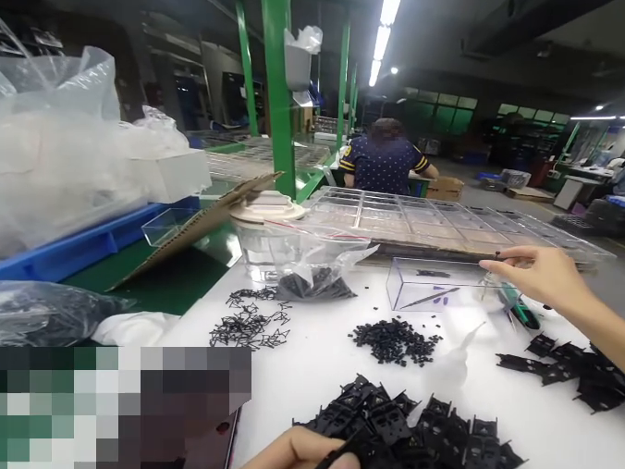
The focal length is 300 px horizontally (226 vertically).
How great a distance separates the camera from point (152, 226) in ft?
2.179

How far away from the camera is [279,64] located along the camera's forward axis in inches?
25.02

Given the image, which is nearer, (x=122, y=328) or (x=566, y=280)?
(x=566, y=280)

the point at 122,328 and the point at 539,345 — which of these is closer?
the point at 539,345

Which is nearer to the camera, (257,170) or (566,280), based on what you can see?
(566,280)

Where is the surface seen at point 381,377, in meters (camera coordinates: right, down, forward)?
(0.062, 0.177, 0.253)

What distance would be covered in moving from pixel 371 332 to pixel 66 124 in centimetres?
44.2

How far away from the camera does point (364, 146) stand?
140.0cm

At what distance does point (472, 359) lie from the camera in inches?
10.34

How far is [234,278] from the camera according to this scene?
47.0 cm

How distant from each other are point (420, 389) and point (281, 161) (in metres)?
0.668

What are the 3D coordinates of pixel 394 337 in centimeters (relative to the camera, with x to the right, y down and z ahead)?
(8.7, 14.9, 30.1)

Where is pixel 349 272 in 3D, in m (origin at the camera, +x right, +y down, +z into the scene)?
(0.058, 0.078, 0.462)

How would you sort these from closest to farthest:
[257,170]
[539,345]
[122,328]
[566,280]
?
[566,280] → [539,345] → [122,328] → [257,170]

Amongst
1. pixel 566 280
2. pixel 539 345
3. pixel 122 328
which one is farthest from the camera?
pixel 122 328

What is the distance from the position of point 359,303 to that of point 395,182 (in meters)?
1.121

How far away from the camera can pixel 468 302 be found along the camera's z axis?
35.8 centimetres

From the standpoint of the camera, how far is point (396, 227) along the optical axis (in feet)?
1.676

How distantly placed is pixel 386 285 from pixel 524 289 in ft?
0.651

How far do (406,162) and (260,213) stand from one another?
46.12 inches

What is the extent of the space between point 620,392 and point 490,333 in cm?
14.2

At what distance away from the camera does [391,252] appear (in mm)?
518

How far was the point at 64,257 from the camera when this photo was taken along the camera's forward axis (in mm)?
513
